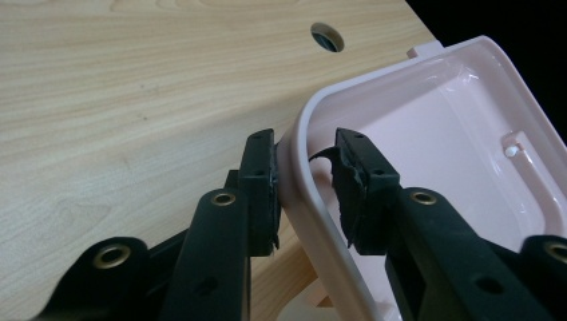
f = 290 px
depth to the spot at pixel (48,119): 195 millimeters.
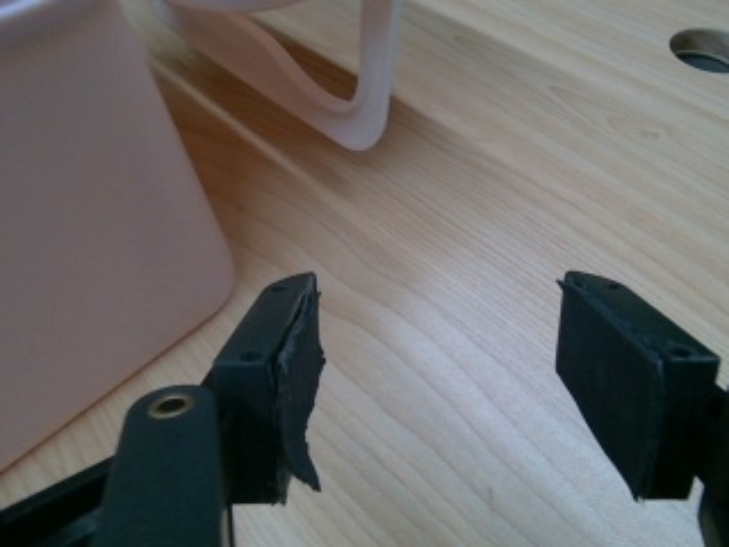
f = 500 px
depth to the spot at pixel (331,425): 176 millimeters.
